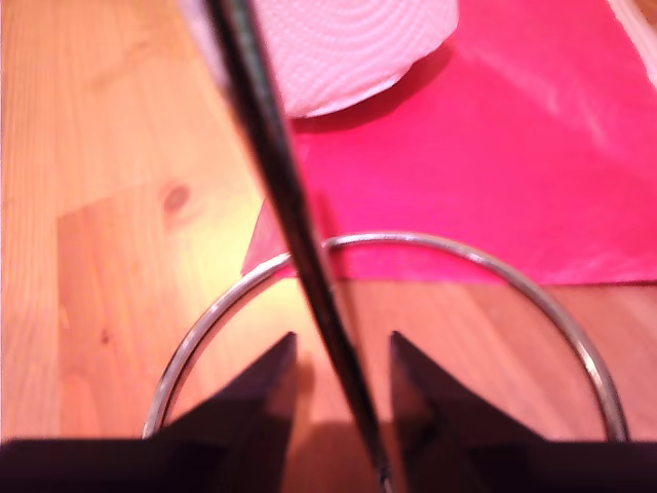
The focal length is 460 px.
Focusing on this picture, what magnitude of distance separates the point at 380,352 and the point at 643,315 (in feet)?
0.264

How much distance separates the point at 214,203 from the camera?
205mm

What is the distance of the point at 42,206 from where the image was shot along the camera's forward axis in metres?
0.224

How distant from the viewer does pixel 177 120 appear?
25.1 cm

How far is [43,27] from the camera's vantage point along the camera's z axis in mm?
366

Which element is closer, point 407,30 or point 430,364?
point 430,364

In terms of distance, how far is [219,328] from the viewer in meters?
0.165

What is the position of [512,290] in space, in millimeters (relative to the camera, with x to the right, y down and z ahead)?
(59, 14, 154)

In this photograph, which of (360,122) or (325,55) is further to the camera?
(360,122)

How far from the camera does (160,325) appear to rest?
17.0cm

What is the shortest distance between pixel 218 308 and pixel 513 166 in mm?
126

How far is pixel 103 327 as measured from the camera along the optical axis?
0.174 m

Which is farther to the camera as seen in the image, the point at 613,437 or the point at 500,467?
the point at 613,437

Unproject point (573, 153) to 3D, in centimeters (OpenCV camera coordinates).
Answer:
(9.3, -3.7, 18.2)

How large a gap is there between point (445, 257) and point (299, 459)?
8.2cm

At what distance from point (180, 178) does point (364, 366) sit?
0.131 metres

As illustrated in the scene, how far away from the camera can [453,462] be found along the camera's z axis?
8.0 cm

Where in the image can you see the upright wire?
[276,175]
